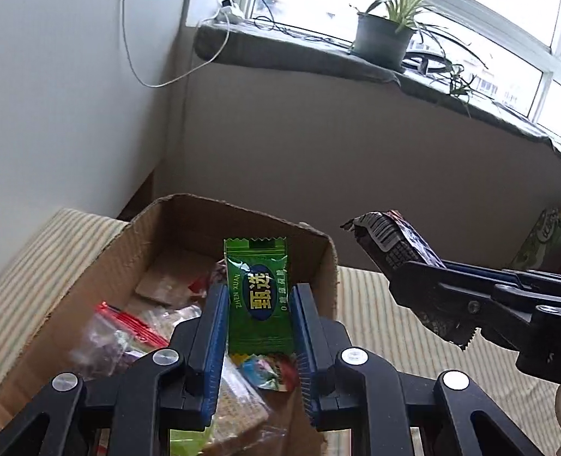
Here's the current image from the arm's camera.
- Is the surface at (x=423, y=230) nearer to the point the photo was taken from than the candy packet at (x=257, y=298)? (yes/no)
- no
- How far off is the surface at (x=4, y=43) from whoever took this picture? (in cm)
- about 16.9 centimeters
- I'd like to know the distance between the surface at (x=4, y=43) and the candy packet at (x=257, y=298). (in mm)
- about 277 millimeters
